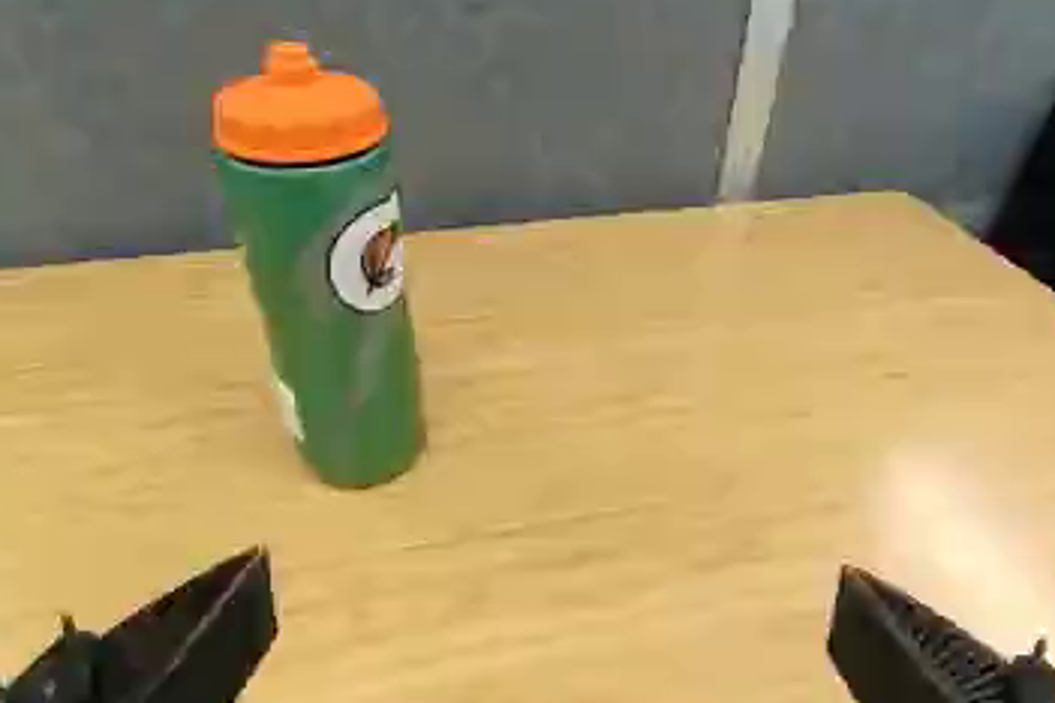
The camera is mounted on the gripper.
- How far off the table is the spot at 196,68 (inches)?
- Measured up from the table, the spot at 196,68 is at 5.3 in.
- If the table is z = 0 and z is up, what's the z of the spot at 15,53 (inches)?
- Measured up from the table, the spot at 15,53 is at 6.0 in.
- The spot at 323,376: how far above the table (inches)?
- Measured up from the table, the spot at 323,376 is at 3.1 in.
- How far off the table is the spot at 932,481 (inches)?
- Measured up from the table, the spot at 932,481 is at 0.0 in.
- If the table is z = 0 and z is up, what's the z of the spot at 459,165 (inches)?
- Relative to the table, the height of the spot at 459,165 is 1.8 in.
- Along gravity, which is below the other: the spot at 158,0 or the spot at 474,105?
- The one that's lower is the spot at 474,105.
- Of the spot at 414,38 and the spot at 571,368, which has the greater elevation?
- Of the spot at 414,38 and the spot at 571,368, the spot at 414,38 is higher.
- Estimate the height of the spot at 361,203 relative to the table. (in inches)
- Measured up from the table, the spot at 361,203 is at 6.4 in.
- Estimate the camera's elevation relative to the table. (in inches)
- The camera is 11.6 in above the table.
